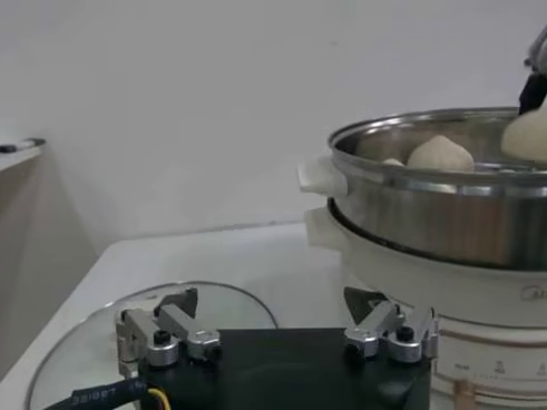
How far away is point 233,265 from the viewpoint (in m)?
0.596

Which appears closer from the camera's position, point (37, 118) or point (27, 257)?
point (37, 118)

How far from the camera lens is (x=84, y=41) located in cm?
59.1

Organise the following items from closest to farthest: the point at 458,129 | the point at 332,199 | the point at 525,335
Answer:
1. the point at 525,335
2. the point at 332,199
3. the point at 458,129

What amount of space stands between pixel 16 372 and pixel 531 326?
1.723ft

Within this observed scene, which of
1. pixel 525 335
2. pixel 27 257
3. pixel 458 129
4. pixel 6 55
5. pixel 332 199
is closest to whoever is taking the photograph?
pixel 525 335

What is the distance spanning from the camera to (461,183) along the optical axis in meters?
0.263

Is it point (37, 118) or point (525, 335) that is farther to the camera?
point (37, 118)

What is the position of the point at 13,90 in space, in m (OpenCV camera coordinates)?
(-0.456, -0.200, 0.614)

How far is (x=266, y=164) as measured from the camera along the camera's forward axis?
2.239 ft

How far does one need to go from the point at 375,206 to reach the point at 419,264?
0.193 ft

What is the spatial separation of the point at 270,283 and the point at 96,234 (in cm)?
39.8

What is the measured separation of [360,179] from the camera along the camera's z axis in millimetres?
328

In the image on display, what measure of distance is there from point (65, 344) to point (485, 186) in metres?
0.485

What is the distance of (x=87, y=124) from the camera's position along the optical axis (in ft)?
2.099

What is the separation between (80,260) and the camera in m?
0.734

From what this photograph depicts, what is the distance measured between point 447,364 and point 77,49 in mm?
681

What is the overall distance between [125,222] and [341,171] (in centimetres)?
51.0

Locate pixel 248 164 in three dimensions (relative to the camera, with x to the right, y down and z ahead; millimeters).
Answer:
(-47, -75, 681)

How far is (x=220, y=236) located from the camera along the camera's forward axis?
27.49 inches

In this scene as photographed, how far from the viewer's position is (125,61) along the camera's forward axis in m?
0.606

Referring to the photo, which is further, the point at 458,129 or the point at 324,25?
the point at 324,25

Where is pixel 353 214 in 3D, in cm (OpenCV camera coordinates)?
(7.6, 0.9, 35.4)
